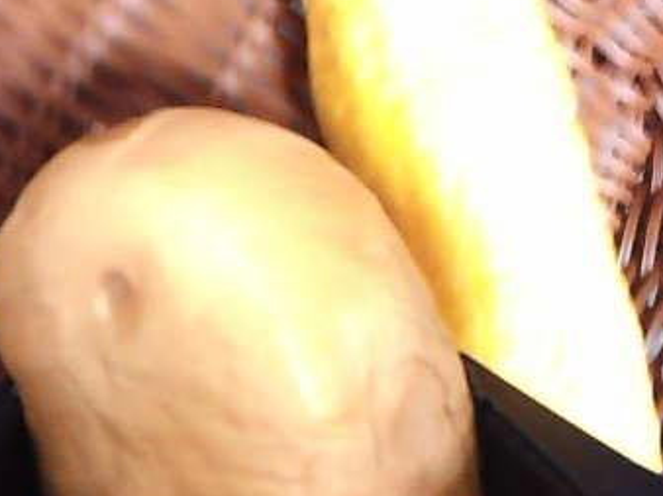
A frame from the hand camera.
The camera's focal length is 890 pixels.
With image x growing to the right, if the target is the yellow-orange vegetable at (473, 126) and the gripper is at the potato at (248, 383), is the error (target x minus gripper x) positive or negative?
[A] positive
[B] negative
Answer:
[A]
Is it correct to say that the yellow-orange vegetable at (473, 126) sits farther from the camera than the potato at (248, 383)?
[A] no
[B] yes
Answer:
[B]
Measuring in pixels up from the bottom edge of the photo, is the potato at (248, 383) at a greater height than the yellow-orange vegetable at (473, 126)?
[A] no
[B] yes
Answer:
[A]
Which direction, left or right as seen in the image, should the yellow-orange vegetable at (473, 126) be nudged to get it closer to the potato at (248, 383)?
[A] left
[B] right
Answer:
[A]
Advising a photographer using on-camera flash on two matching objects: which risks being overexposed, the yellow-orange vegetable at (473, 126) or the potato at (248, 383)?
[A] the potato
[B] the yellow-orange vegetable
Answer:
[A]
